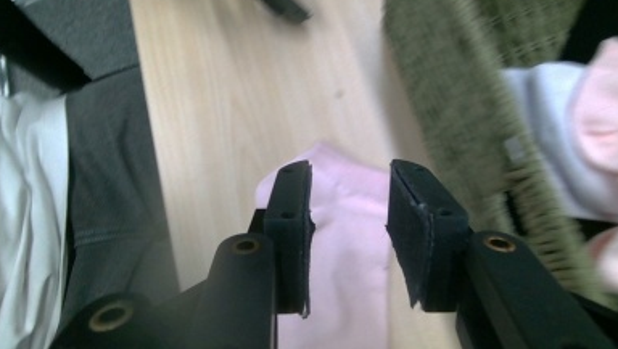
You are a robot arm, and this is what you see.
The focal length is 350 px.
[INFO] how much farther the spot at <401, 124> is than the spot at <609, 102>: 6 centimeters.
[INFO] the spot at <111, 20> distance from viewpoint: 119 centimeters.
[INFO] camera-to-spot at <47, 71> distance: 49 centimeters.
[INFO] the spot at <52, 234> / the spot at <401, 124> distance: 32 centimeters.
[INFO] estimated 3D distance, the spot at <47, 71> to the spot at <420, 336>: 56 centimeters.
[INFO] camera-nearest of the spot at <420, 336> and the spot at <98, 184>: The spot at <420, 336>.
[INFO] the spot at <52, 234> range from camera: 32 centimeters.
